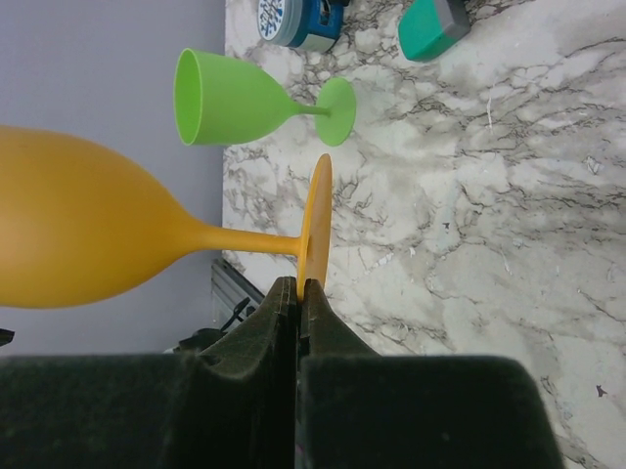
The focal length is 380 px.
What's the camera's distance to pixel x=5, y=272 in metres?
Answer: 0.120 metres
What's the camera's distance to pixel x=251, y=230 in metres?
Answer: 0.652 metres
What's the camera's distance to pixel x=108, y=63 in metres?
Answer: 0.625 metres
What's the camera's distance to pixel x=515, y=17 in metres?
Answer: 0.259 metres
